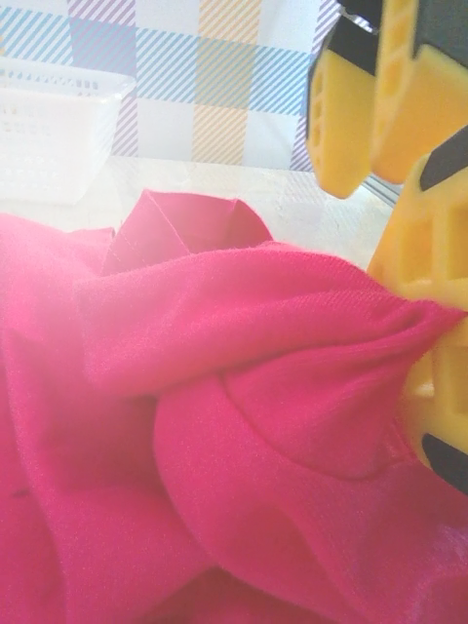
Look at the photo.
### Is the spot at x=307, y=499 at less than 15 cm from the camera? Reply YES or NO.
YES

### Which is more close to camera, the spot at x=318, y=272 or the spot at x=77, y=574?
The spot at x=318, y=272 is in front.

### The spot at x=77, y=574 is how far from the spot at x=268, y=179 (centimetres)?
approx 54.5 cm

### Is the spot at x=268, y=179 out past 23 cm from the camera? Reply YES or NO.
YES

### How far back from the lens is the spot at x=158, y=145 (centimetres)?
I'd say 62.2 cm.

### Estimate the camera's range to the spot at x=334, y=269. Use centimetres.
Its depth is about 7.3 cm.

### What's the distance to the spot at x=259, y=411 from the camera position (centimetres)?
I'd say 7.1 cm.

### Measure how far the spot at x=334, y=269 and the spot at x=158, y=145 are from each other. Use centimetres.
roughly 62.9 cm

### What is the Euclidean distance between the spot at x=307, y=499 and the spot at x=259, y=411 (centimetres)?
Just about 1.7 cm.

